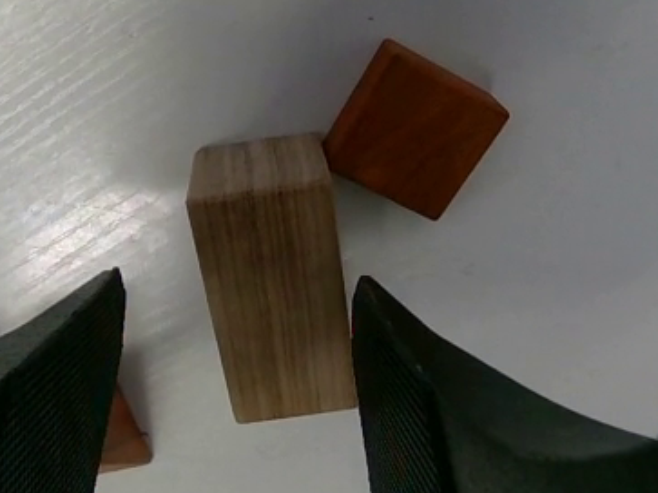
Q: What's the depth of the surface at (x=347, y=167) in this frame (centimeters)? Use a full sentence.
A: As far as I can tell, the surface at (x=347, y=167) is 15.8 cm from the camera.
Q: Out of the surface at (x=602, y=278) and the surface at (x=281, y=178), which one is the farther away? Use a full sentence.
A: Between the surface at (x=602, y=278) and the surface at (x=281, y=178), the more distant from the lens is the surface at (x=602, y=278).
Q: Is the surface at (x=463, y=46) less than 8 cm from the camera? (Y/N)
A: N
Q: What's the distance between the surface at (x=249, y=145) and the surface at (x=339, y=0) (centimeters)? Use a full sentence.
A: The surface at (x=339, y=0) lies at a distance from the surface at (x=249, y=145) of about 3.8 cm.
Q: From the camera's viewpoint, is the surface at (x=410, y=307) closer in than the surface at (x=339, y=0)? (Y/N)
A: N
